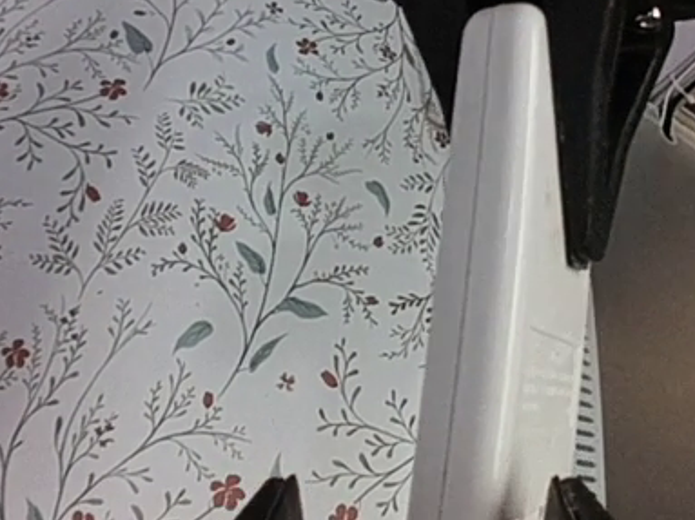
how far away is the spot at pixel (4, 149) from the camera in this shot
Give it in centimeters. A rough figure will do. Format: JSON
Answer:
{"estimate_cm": 32}
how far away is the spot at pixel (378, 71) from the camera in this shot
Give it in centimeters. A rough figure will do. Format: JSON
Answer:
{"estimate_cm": 48}
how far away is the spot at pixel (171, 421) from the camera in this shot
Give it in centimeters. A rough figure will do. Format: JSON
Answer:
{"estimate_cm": 30}
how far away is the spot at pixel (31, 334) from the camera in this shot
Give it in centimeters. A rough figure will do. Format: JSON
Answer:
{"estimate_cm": 28}
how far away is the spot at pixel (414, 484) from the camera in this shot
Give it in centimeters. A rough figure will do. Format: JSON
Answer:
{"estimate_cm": 10}
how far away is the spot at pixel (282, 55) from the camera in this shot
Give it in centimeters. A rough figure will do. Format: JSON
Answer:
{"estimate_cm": 45}
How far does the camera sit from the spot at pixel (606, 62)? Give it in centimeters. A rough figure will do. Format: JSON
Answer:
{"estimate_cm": 11}
